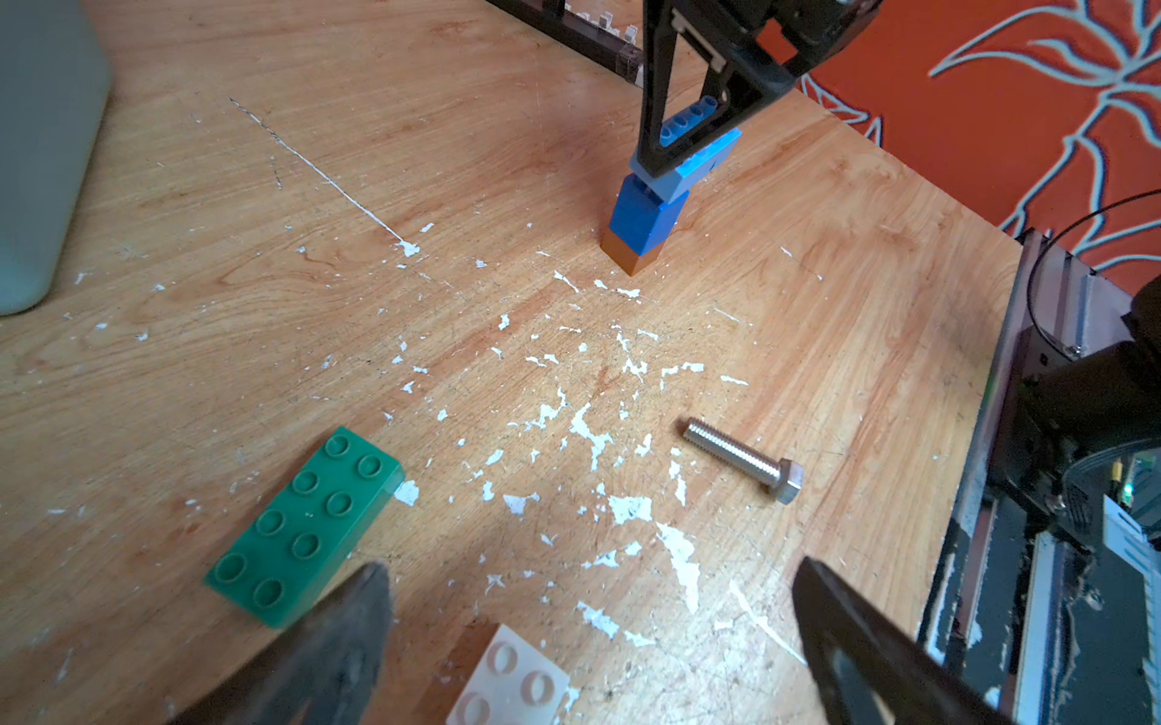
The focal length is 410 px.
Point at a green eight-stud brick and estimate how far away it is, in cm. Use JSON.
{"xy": [272, 575], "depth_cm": 14.8}
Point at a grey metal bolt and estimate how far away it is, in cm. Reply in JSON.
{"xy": [780, 474], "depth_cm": 21.9}
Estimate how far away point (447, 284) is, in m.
0.25
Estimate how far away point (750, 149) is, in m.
0.42
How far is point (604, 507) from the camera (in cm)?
20.5
